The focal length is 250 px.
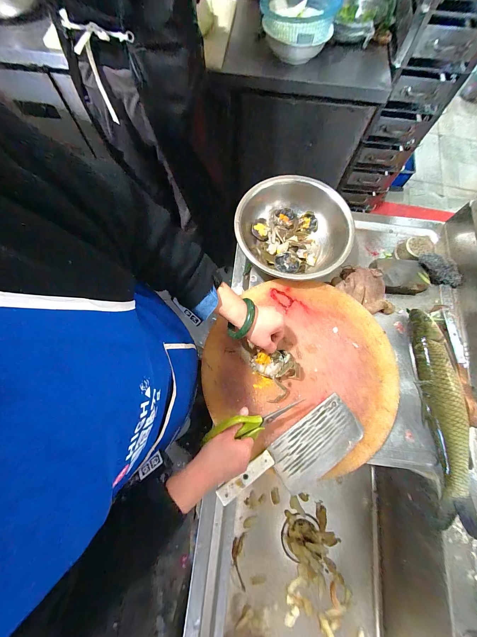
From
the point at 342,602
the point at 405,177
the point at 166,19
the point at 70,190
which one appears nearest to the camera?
the point at 70,190

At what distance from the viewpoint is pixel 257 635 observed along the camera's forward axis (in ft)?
1.98

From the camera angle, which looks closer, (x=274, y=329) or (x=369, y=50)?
(x=274, y=329)

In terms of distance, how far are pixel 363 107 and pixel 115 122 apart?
859mm

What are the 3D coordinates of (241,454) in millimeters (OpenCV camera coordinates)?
(5, 215, 390)

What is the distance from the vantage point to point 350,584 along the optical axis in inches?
25.33

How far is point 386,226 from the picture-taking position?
68.9cm

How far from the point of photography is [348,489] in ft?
2.38

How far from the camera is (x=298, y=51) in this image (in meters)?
0.82

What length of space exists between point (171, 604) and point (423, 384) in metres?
1.35

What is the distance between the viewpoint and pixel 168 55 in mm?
558

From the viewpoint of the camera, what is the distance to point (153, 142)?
29.34 inches

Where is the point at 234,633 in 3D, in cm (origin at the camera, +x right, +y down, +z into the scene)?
(-0.9, 77.4, 59.9)

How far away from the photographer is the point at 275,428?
1.622ft

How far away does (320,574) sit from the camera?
0.65 meters

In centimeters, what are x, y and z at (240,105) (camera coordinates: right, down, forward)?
(0.6, -81.4, 95.6)

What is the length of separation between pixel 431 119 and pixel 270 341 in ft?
4.17

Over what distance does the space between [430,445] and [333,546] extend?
410 millimetres

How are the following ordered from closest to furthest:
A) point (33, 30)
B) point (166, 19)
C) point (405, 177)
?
point (166, 19) → point (33, 30) → point (405, 177)

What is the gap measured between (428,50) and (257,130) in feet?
2.01

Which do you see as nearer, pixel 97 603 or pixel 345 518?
pixel 345 518

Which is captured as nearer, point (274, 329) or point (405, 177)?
point (274, 329)

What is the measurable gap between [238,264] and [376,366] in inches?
15.61
